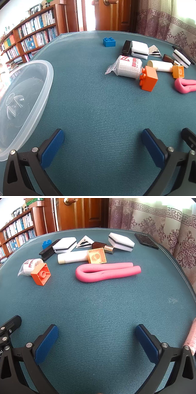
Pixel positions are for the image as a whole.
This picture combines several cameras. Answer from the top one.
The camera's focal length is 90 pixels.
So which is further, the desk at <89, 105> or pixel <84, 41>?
pixel <84, 41>
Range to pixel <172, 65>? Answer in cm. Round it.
17 cm
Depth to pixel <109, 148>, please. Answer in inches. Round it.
4 in
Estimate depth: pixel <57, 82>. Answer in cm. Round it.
16 cm
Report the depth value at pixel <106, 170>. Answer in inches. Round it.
3 in
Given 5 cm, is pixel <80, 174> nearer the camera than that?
no
